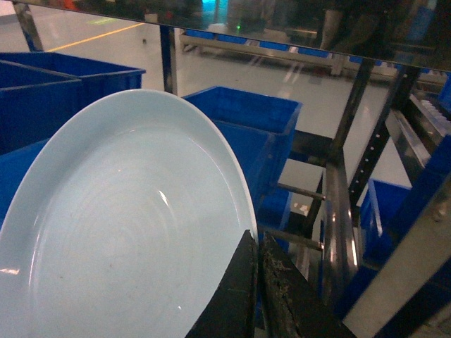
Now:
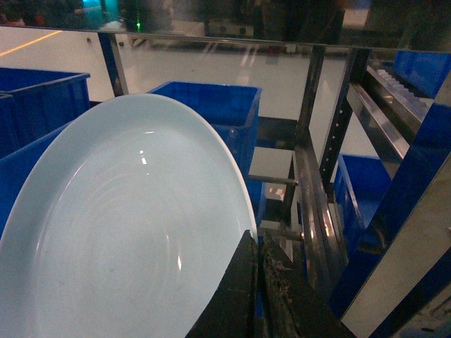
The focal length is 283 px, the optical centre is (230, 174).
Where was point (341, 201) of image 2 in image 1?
[366, 225]
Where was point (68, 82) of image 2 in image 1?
[126, 75]
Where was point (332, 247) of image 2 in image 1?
[351, 259]
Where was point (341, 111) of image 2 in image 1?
[378, 135]
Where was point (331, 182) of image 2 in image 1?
[358, 205]
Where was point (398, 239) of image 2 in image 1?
[411, 233]
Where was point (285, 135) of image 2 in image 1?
[319, 151]
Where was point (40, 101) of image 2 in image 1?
[101, 88]
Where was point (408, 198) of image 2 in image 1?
[424, 197]
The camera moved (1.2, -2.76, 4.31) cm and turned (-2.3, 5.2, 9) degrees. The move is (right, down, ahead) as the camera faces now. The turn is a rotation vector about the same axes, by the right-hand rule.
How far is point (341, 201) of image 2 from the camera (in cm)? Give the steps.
Same point in image 1: (366, 225)
Lens distortion: small
Corrected for the turn = (366, 225) rotated by (2.3, -5.2, -9) degrees = (340, 193)
Disparity in y = 193 - 201 = -8 px, too small to triangulate
Estimated depth: about 109.7 cm
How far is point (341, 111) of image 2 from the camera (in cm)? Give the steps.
Same point in image 1: (378, 135)
Lens distortion: small
Corrected for the turn = (378, 135) rotated by (2.3, -5.2, -9) degrees = (339, 105)
Disparity in y = 105 - 111 = -6 px, too small to triangulate
Estimated depth: about 89.7 cm
